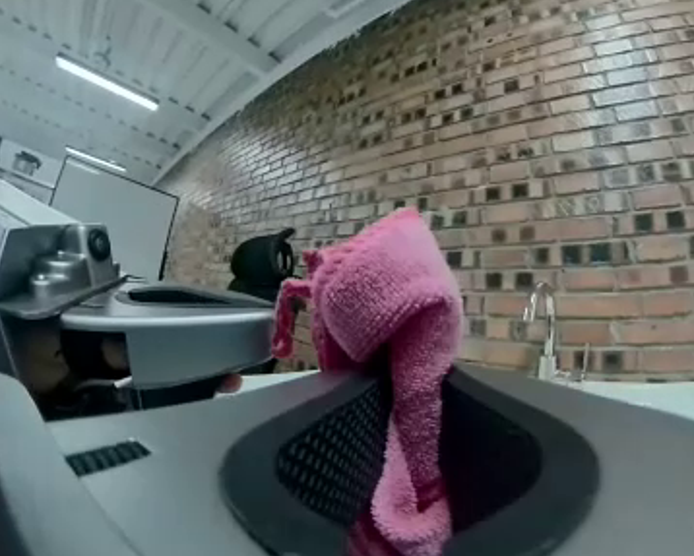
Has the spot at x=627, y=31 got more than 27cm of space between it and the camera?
Yep
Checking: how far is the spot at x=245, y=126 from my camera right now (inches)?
79.1in from the camera.
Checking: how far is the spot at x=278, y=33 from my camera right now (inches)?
69.3in from the camera.
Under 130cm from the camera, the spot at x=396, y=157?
Yep
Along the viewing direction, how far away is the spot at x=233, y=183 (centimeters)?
I'd estimate 192.3cm.
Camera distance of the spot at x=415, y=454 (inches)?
Maybe 4.0in.
